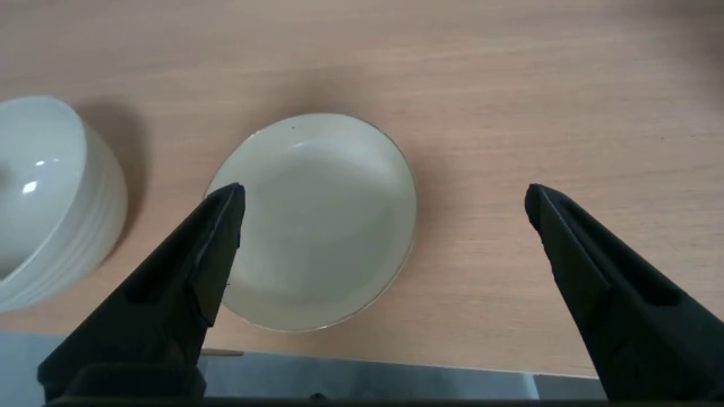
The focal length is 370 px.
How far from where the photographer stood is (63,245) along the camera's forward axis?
8.61 inches

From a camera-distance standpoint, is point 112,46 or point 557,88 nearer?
point 557,88

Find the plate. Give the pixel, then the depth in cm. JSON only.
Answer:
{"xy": [317, 221], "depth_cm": 25.3}

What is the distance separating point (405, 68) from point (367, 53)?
0.037m

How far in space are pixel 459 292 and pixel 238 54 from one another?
276 mm

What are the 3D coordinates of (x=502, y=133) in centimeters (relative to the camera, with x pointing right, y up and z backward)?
(9.5, 4.5, -24.5)

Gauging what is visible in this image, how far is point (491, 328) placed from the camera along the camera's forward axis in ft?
0.669

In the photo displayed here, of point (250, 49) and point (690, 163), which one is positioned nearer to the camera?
point (690, 163)

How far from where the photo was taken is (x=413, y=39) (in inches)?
11.50

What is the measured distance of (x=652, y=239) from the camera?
0.200 meters

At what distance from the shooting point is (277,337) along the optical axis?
232 millimetres

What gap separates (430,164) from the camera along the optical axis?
0.819ft

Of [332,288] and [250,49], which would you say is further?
[250,49]

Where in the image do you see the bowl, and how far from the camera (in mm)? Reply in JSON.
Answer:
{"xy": [45, 192], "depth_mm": 290}

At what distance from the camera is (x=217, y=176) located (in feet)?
0.835

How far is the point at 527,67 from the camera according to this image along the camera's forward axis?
25.8cm

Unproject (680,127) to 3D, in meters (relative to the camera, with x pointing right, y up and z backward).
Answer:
(0.189, 0.045, -0.217)

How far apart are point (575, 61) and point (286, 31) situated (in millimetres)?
233

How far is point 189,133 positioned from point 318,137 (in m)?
0.123
